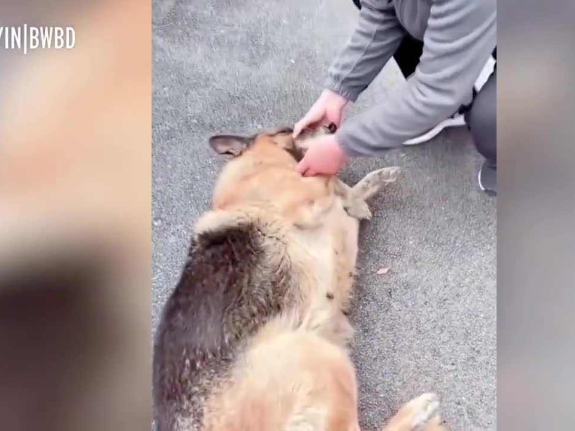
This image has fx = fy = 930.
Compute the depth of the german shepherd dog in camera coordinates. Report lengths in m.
2.14 m.
